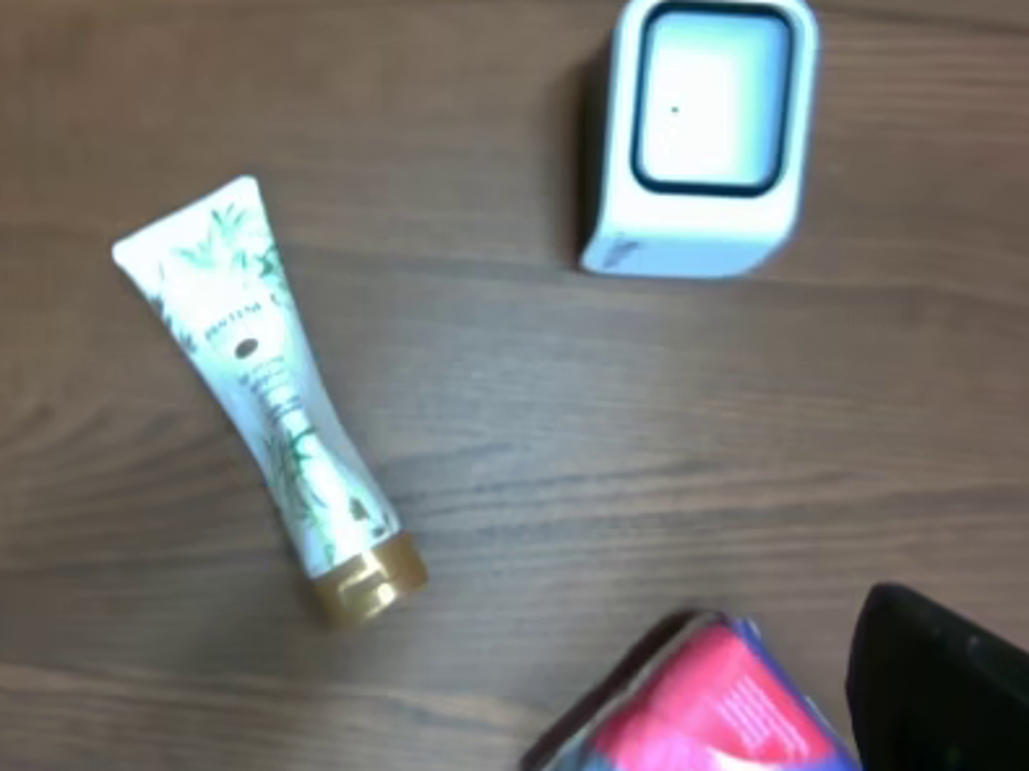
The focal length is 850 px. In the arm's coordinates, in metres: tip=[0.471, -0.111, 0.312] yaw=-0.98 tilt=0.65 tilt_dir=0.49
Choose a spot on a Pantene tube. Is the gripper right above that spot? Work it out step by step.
Pantene tube: at (199, 261)
Going straight down, the gripper lands at: (337, 530)
Gap right in the image ≈ -0.067 m
Gap up in the image ≈ 0.122 m
Image right, in the arm's axes = (cos(yaw), sin(yaw)) = (cos(-0.98), sin(-0.98)) = (0.557, -0.830)
Image up, in the arm's axes = (-sin(yaw), cos(yaw)) = (0.830, 0.557)
Move = gap right * image right + gap up * image up = -0.067 * (0.557, -0.830) + 0.122 * (0.830, 0.557) = (0.064, 0.124) m
New position = tip + move = (0.471, -0.111) + (0.064, 0.124) = (0.535, 0.013) m
Distance to move = sqrt(0.064^2 + 0.124^2) = 0.140 m
Lined up (within 0.02 m)? 0.140 >= 0.02, so no
